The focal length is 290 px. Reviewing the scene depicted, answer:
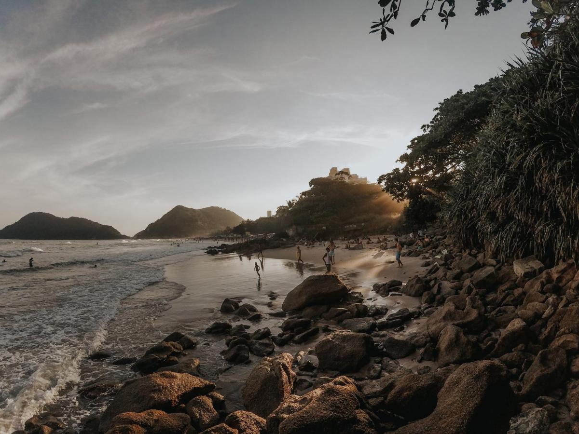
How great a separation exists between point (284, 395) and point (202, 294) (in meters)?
11.0

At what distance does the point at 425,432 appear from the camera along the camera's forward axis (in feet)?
10.4

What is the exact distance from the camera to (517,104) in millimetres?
8779

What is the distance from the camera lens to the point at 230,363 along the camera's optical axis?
6.99m

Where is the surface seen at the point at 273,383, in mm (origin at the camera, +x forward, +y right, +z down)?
(5019, -270, 2876)

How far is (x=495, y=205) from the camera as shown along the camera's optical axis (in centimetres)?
940

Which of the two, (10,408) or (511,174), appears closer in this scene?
(10,408)

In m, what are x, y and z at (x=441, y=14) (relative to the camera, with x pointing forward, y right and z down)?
(3.90, 2.03, -2.72)

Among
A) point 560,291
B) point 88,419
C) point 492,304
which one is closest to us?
point 88,419

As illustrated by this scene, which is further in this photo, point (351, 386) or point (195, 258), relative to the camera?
point (195, 258)

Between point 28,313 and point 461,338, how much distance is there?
16.5m

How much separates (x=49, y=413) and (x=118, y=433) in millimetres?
2969

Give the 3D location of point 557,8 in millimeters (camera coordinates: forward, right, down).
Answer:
(4046, 3729, -2902)

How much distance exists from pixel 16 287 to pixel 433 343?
25663 mm

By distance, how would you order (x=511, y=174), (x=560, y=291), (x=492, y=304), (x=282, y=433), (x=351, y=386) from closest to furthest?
(x=282, y=433), (x=351, y=386), (x=560, y=291), (x=492, y=304), (x=511, y=174)

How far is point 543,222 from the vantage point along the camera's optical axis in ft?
25.3

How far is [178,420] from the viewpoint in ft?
14.4

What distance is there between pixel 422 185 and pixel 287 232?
1379 inches

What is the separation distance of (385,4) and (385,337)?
6891 millimetres

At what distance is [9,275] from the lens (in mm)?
26791

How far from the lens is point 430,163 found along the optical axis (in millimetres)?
24763

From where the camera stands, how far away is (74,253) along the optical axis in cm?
5497

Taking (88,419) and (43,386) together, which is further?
(43,386)
